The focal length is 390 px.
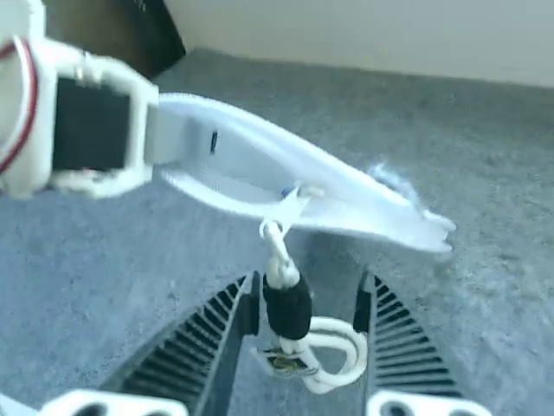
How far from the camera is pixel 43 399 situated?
11.52 inches

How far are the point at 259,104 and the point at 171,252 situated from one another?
268mm

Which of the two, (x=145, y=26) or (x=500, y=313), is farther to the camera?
(x=145, y=26)

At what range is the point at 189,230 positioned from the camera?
39.5 cm

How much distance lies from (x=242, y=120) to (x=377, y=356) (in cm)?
12.1

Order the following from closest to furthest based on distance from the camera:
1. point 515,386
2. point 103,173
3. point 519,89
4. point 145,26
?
1. point 103,173
2. point 515,386
3. point 519,89
4. point 145,26

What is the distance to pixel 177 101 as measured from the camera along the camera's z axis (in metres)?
0.175

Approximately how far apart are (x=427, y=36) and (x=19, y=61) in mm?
444

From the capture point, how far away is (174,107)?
0.175 meters

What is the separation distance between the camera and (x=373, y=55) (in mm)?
518

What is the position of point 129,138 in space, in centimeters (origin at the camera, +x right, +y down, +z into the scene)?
(-6.3, -2.8, 15.6)

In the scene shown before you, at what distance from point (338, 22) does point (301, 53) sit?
0.279ft

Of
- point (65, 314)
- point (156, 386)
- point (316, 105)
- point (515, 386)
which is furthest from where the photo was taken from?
point (316, 105)

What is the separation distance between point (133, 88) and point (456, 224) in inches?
10.38

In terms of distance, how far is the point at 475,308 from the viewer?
0.265 meters

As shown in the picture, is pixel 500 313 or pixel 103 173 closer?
pixel 103 173

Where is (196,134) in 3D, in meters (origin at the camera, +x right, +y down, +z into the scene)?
(-0.044, -0.036, 0.189)

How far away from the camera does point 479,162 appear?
1.192 feet

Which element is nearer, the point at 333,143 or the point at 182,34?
the point at 333,143

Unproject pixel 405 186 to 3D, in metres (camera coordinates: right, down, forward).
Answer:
(0.110, -0.020, 0.366)

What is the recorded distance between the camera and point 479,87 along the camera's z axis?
451 mm

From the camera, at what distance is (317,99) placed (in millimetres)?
523

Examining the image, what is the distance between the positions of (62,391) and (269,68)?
51.9 cm
